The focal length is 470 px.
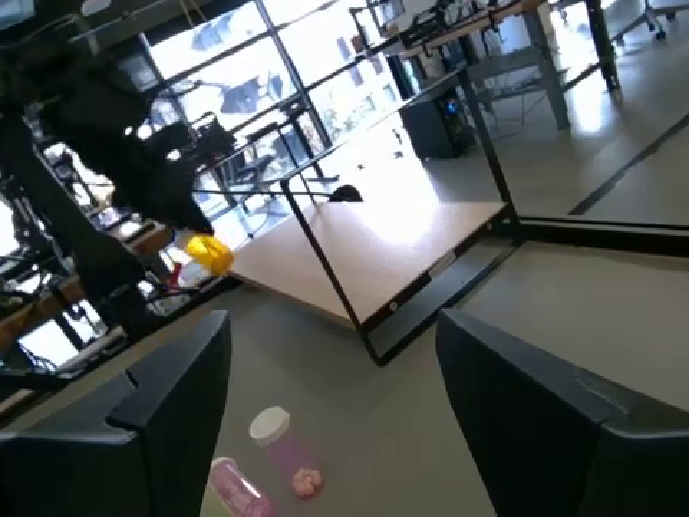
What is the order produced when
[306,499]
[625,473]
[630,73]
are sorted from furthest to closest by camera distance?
[630,73] > [306,499] > [625,473]

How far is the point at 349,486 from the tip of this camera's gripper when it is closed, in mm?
239

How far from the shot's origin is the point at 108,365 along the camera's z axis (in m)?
0.686

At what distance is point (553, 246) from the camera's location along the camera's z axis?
0.458m

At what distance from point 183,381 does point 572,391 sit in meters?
0.058

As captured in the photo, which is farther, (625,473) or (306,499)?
(306,499)

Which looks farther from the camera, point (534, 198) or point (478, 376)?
point (534, 198)

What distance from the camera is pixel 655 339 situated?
31.4 cm

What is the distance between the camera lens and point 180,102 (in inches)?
124.70

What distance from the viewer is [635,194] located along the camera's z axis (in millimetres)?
2042

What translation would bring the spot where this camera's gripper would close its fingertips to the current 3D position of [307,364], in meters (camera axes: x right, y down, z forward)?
(-0.038, 0.087, 0.355)

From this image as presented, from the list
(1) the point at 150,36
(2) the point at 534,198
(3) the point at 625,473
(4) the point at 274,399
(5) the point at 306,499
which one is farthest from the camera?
(1) the point at 150,36

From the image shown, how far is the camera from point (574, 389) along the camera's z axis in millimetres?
72

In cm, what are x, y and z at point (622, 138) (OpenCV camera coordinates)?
(146.0, -63.4, 258.8)

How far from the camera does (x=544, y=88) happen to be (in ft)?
10.357

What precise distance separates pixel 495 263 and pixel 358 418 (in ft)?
0.697

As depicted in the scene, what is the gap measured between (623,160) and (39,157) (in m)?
2.508

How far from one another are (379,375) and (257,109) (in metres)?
3.189

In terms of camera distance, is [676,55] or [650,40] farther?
[650,40]

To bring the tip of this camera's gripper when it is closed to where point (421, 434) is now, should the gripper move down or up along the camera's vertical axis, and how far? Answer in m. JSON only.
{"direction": "down", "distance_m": 0.102}

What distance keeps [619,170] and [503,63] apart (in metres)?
1.462

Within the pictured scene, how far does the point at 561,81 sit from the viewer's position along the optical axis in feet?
10.441

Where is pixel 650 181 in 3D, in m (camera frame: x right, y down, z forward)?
(1.277, -0.322, 2.060)

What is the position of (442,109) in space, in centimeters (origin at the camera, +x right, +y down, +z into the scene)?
(62.2, -95.2, 305.6)

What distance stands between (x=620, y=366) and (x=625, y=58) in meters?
4.302

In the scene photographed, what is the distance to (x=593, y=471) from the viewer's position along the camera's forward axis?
0.209 ft

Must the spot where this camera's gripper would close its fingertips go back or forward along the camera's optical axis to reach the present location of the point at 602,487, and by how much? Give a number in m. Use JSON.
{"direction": "back", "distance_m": 0.047}
